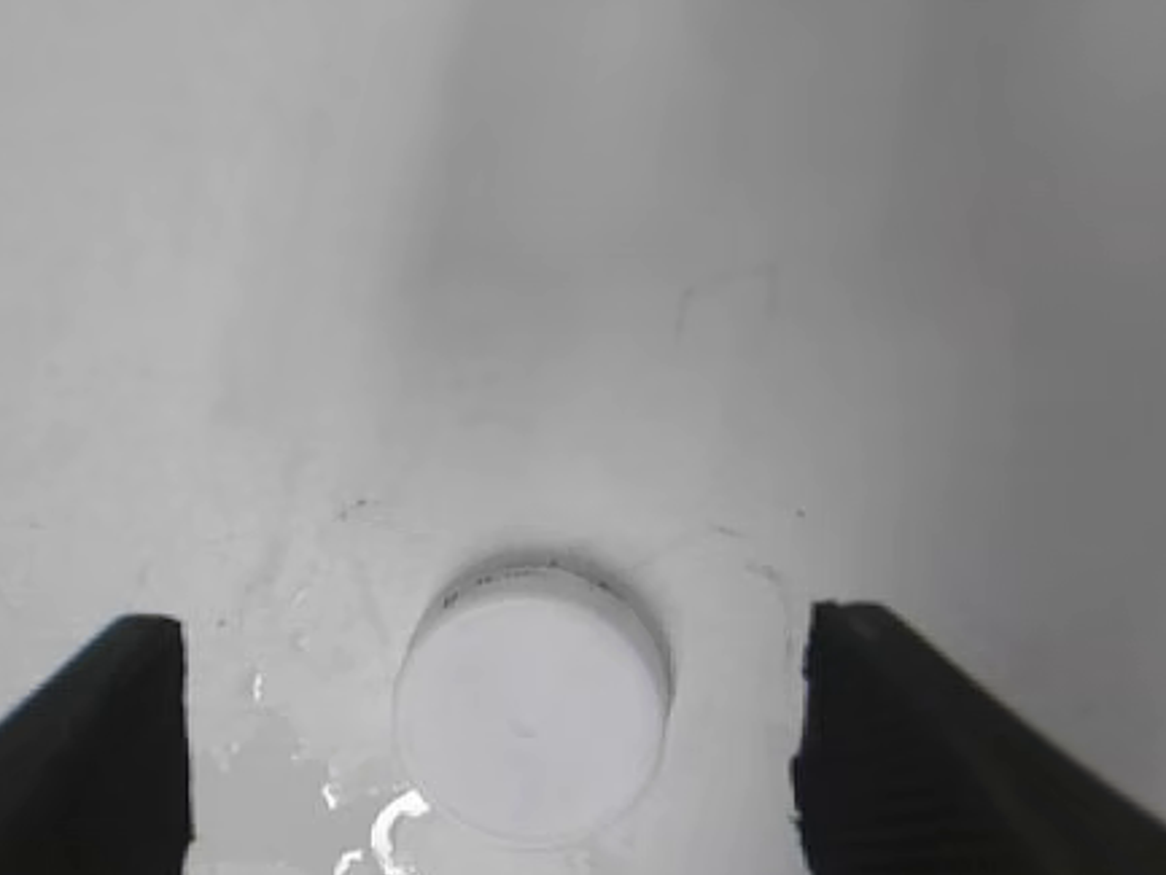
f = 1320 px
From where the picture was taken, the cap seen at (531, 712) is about 17.9 cm away.
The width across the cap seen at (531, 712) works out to 3.7 cm.
